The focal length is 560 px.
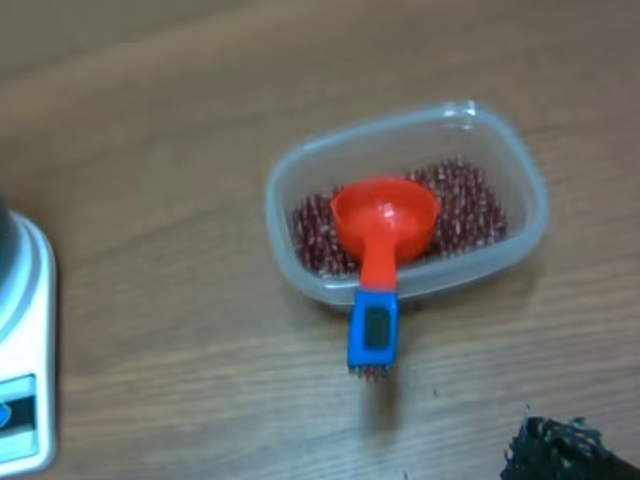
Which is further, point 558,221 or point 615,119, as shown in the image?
point 615,119

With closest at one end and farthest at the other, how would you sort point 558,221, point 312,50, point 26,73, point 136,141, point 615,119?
point 558,221
point 615,119
point 136,141
point 312,50
point 26,73

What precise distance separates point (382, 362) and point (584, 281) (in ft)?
0.59

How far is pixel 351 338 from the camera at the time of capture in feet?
0.93

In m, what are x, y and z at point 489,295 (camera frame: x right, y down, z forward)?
(0.110, 0.036, 0.386)

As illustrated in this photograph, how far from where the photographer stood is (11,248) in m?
0.39

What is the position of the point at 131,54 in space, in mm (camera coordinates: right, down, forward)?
(-198, -196, 566)

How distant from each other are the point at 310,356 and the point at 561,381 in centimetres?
15.1

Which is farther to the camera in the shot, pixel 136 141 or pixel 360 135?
pixel 136 141

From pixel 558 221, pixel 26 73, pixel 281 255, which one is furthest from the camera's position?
pixel 26 73

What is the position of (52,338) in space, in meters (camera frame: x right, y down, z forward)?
(-0.196, 0.072, 0.387)

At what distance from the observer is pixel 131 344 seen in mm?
393

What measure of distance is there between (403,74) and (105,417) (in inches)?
14.51

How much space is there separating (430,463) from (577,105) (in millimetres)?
296

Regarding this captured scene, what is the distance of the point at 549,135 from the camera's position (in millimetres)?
447

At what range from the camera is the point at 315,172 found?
38.4 cm

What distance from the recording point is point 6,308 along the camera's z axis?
0.38m

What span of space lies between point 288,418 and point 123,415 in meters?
0.11

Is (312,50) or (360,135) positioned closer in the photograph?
(360,135)

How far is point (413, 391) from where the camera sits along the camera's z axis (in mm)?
358

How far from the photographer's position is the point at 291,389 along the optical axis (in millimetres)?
366

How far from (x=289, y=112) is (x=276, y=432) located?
10.75 inches

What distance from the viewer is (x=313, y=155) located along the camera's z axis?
0.37 metres
